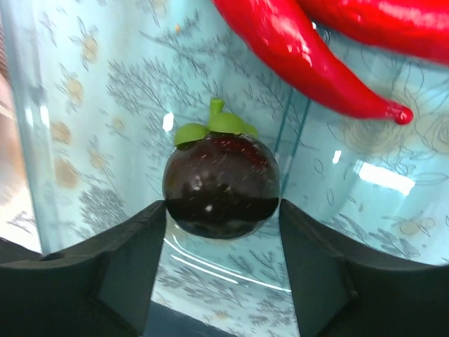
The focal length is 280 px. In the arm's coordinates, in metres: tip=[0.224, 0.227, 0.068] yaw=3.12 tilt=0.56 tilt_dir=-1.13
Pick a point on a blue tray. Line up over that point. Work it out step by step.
Blue tray: pixel (84, 105)
Spot straight below the gripper: (222, 207)
Error right in the image: about -0.125 m
Error up in the image: about 0.041 m
Image right, in the arm's axes = (cos(yaw), sin(yaw)) = (cos(3.12), sin(3.12)) = (-1.000, 0.022)
Image up, in the arm's axes = (-sin(yaw), cos(yaw)) = (-0.022, -1.000)
Move = error right * image right + error up * image up = -0.125 * (-1.000, 0.022) + 0.041 * (-0.022, -1.000) = (0.124, -0.044) m
Target = tip + move = (0.224, 0.227) + (0.124, -0.044) = (0.348, 0.183) m
Length of the move = sqrt(0.124^2 + (-0.044)^2) = 0.132 m
Already lined up (within 0.02 m)? 0.132 >= 0.02, so no
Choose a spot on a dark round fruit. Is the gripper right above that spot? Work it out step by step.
Dark round fruit: pixel (221, 176)
Spot straight below the gripper: (222, 207)
Error right in the image: about 0.004 m
Error up in the image: about 0.024 m
Image right, in the arm's axes = (cos(yaw), sin(yaw)) = (cos(3.12), sin(3.12)) = (-1.000, 0.022)
Image up, in the arm's axes = (-sin(yaw), cos(yaw)) = (-0.022, -1.000)
Move = error right * image right + error up * image up = 0.004 * (-1.000, 0.022) + 0.024 * (-0.022, -1.000) = (-0.005, -0.024) m
Target = tip + move = (0.224, 0.227) + (-0.005, -0.024) = (0.219, 0.203) m
Length of the move = sqrt((-0.005)^2 + (-0.024)^2) = 0.025 m
Lined up (within 0.02 m)? 0.025 >= 0.02, so no
